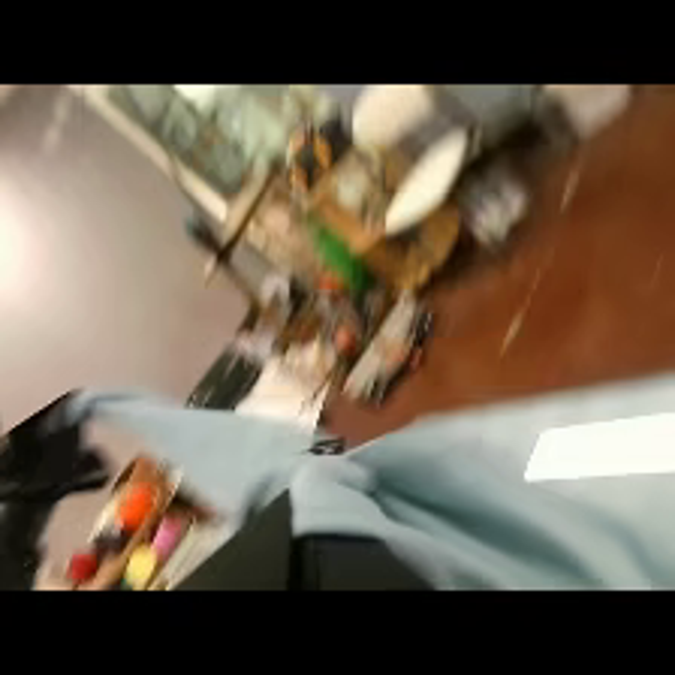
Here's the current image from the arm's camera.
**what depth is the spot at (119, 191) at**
~4.30 m

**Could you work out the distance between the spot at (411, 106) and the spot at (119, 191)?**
~2.19 m

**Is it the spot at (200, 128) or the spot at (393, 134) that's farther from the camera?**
The spot at (200, 128)

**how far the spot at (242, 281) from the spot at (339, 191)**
~1.34 m

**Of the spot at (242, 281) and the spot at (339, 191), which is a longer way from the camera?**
The spot at (242, 281)

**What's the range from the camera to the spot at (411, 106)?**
~2.76 m

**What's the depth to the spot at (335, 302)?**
~4.08 m

